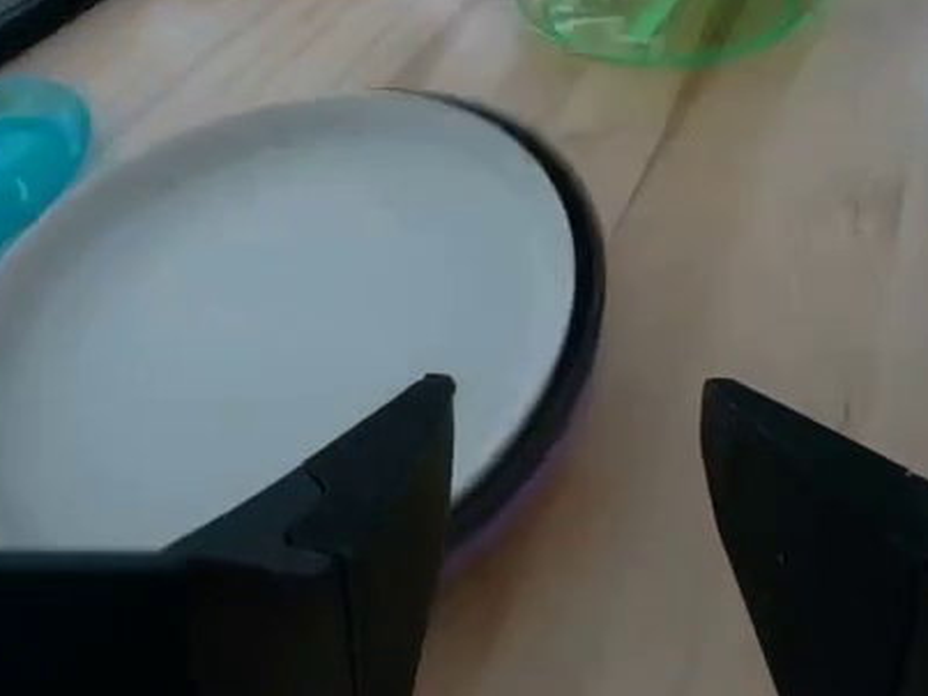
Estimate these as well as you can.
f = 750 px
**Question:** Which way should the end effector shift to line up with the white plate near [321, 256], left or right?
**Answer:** left

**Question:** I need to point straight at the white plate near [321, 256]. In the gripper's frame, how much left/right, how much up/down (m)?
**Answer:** left by 0.080 m and down by 0.021 m

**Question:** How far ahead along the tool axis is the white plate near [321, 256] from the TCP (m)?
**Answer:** around 0.148 m

